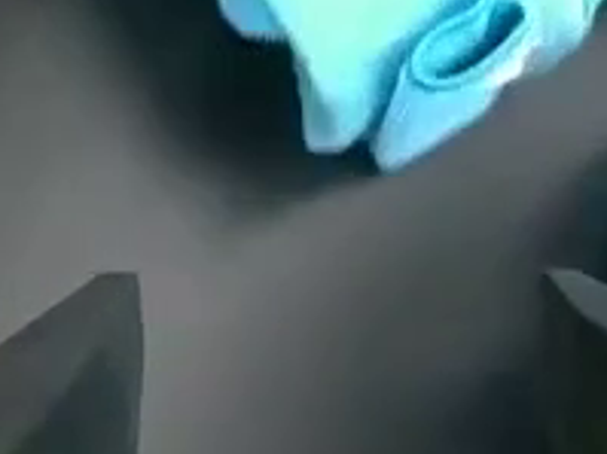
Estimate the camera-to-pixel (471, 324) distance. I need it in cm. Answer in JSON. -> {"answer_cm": 34.1}
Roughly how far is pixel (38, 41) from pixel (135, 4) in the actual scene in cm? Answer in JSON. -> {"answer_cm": 3.7}
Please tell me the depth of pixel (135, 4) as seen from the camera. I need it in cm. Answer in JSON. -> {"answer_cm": 31.0}
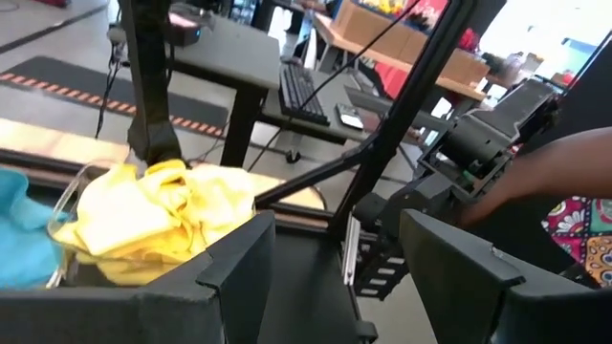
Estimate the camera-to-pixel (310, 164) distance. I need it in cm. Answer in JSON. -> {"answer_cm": 238.5}
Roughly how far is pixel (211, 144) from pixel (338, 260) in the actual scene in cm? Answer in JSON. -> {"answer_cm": 167.0}
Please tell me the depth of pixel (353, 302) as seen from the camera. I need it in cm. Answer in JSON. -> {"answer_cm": 55.8}
